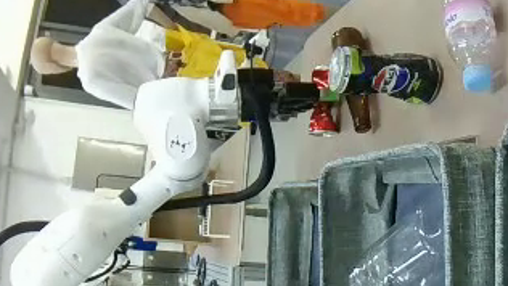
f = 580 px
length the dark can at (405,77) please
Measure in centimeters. 13.9 centimeters
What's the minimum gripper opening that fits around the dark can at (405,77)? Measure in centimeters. 4.7 centimeters
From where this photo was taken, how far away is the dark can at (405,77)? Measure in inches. 27.6 inches
